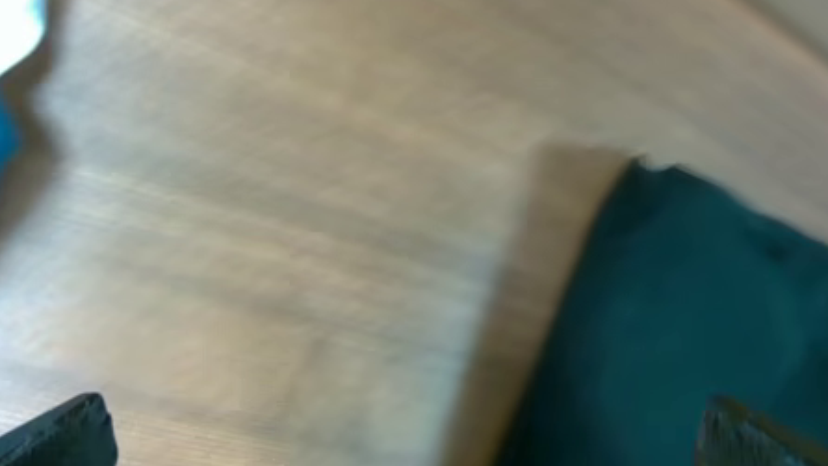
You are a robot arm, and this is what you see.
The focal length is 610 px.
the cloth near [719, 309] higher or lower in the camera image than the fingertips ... higher
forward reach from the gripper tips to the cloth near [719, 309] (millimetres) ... 204
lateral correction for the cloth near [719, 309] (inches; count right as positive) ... 6.8
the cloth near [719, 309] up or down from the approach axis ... down
